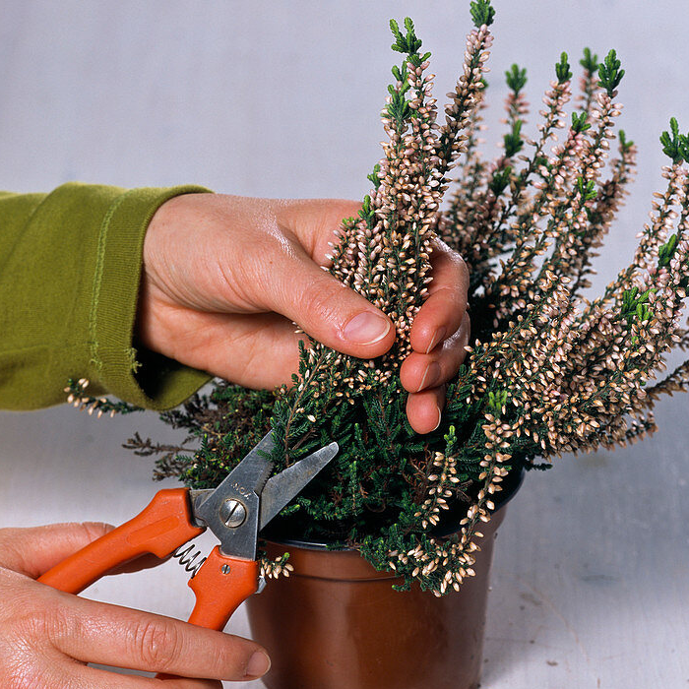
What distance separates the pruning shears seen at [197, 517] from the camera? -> Maybe 27.8 inches.
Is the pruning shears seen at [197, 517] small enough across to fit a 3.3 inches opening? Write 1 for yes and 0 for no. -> 1
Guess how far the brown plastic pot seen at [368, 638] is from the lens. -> 29.6 inches or so.
